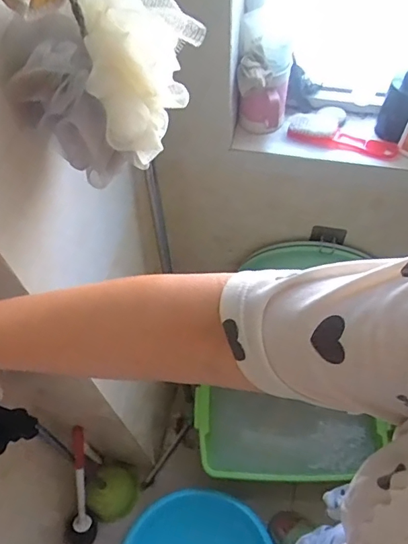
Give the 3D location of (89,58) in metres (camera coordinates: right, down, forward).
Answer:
(-0.103, -0.191, 0.419)

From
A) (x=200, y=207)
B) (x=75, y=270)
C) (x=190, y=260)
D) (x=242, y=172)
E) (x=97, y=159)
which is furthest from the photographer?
(x=190, y=260)

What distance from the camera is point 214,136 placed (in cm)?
83.2

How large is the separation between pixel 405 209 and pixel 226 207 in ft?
1.151

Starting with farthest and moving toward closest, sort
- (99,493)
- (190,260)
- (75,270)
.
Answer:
(99,493) > (190,260) > (75,270)

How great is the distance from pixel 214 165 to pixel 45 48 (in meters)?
0.513

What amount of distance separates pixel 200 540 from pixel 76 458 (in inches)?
16.43

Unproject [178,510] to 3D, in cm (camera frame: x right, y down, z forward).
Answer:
(-7.1, 67.1, 124.5)

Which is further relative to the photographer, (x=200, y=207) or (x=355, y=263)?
(x=200, y=207)

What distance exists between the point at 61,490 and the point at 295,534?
27.84 inches

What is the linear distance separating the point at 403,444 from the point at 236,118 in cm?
66.9

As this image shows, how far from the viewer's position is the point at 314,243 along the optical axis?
0.964 meters

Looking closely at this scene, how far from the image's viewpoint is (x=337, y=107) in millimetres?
863

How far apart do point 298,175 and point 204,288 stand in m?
0.592

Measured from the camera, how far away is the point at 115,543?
138.1 centimetres

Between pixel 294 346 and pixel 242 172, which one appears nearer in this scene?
pixel 294 346

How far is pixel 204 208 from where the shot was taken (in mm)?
970

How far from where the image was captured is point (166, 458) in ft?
4.904

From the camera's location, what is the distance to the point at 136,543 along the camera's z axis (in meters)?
1.198

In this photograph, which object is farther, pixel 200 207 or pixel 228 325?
pixel 200 207

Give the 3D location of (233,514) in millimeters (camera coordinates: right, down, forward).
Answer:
(85, 689, 1253)

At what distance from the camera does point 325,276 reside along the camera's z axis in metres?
0.288

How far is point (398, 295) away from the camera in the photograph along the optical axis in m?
0.245
